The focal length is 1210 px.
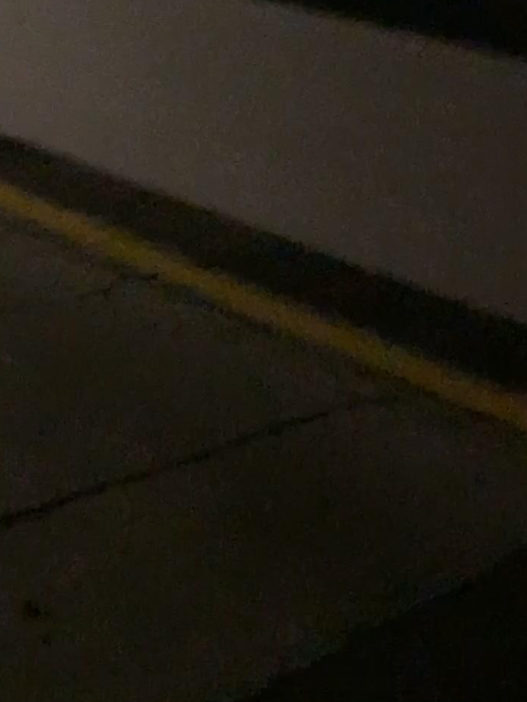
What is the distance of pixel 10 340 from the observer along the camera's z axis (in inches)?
144

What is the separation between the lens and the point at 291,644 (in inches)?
90.4

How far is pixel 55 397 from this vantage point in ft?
10.8

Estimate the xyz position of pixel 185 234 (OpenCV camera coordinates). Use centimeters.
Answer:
(-32, -47, 485)

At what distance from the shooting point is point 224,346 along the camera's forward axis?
12.5 ft

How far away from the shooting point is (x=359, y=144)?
14.8 ft

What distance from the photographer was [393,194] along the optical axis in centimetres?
446

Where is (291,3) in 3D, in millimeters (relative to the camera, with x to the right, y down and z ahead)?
(110, -1348, 4655)

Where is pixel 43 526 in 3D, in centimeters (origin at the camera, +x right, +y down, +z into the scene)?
(-48, 38, 260)

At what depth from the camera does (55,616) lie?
2278mm

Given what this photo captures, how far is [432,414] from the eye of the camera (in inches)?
136

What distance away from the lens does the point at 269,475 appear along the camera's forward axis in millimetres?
2968
